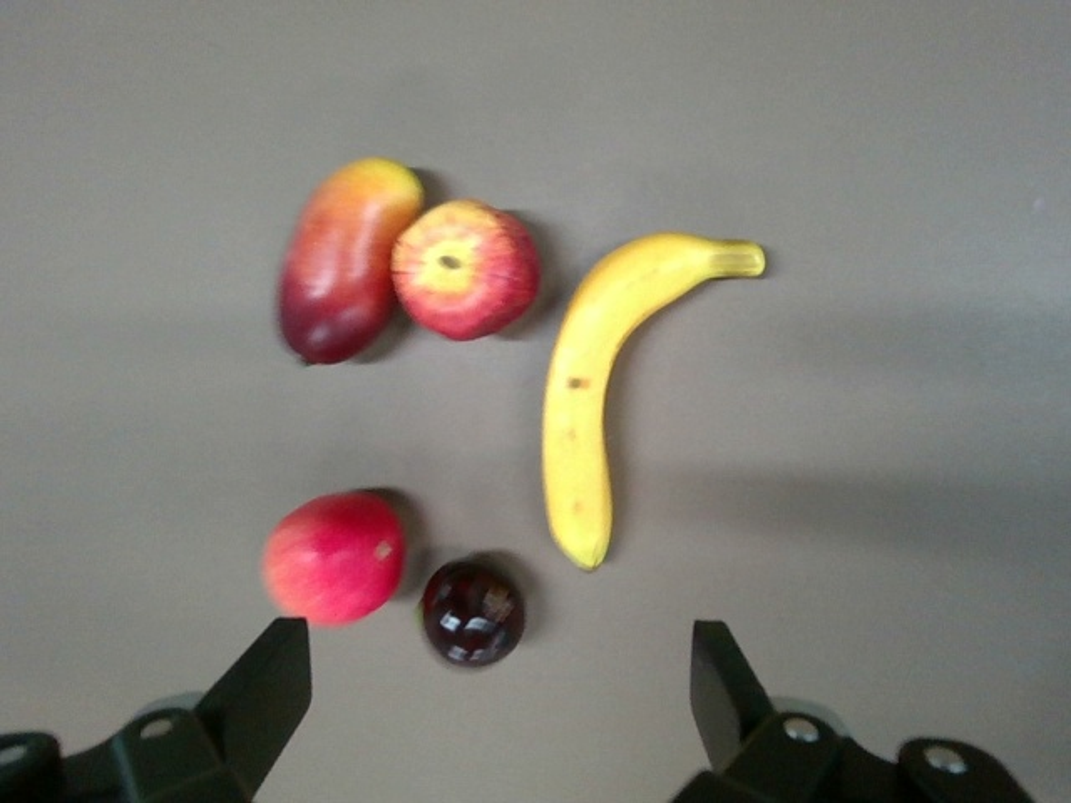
Splitting the image with a vertical line between the apple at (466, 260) and the banana, is the apple in the right or left part? Answer: left
Which appears later when sweeping across the photo from left to right, the apple or the banana? Answer: the banana
